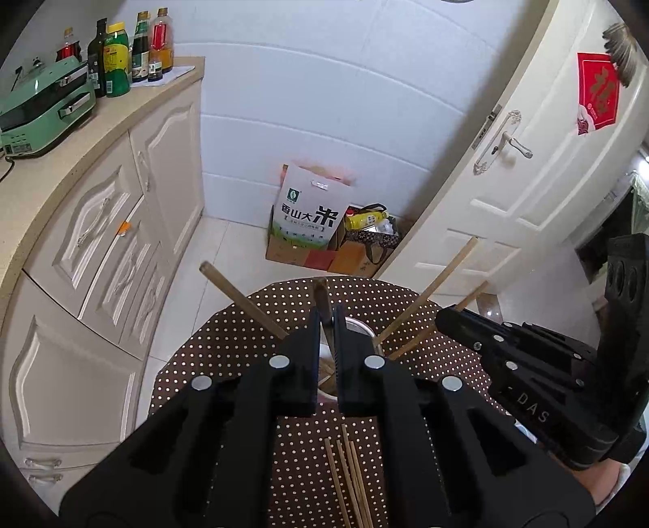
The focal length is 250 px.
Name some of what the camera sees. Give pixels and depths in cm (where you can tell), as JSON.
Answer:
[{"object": "green appliance", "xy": [45, 106]}, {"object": "rice bag", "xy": [310, 211], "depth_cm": 91.4}, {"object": "wooden chopstick", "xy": [321, 293]}, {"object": "white door", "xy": [527, 163], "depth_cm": 59.2}, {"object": "round brown dotted table", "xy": [227, 345], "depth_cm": 27.5}, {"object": "cup", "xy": [359, 325]}]

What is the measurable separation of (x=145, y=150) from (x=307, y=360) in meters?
0.70

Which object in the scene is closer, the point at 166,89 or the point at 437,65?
the point at 166,89

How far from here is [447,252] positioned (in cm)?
99.2

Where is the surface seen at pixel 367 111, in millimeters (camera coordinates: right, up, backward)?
(139, 471, -747)

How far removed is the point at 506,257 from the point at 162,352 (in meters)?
1.64

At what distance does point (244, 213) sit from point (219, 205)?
134 mm

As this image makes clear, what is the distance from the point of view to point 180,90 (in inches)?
21.31

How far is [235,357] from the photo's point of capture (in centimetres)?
26.9

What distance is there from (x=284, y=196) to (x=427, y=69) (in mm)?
672

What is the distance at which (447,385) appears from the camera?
0.06 meters

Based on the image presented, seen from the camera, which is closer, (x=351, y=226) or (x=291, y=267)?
(x=351, y=226)

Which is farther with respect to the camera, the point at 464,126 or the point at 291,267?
the point at 291,267

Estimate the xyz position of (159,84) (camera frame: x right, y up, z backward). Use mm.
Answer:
(-478, 476, -474)

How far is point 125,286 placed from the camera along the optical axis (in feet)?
1.76

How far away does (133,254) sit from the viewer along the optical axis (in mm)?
562

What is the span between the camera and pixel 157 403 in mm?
202

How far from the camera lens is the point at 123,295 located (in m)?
0.52
